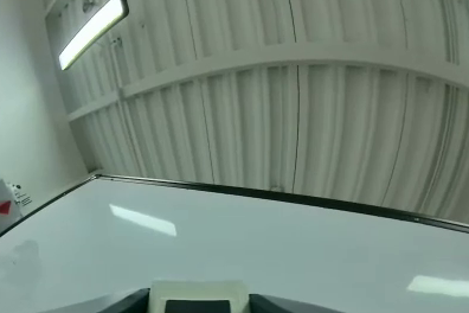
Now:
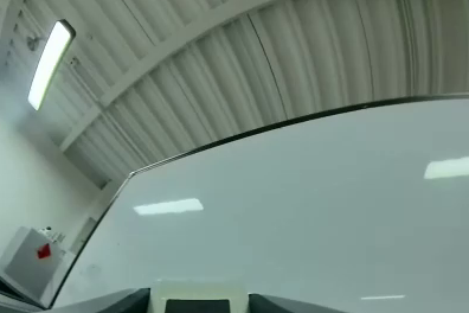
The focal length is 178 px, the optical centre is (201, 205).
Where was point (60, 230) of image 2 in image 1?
[30, 194]
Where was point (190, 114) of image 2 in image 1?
[202, 138]
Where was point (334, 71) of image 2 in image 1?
[358, 152]
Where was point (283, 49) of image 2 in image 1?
[317, 111]
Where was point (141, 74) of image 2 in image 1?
[172, 80]
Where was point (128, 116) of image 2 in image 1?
[143, 115]
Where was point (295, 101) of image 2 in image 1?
[309, 167]
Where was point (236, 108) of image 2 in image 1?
[248, 151]
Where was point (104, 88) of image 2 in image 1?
[133, 78]
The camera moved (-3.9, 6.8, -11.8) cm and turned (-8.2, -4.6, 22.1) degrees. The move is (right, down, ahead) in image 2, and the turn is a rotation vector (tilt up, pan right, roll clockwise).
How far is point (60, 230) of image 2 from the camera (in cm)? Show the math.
Same point in image 1: (30, 194)
Lens distortion: too large to triangulate
Depth ≈ 215.2 cm
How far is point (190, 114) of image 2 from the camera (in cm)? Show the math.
Same point in image 1: (202, 138)
Lens distortion: too large to triangulate
Depth ≈ 157.8 cm
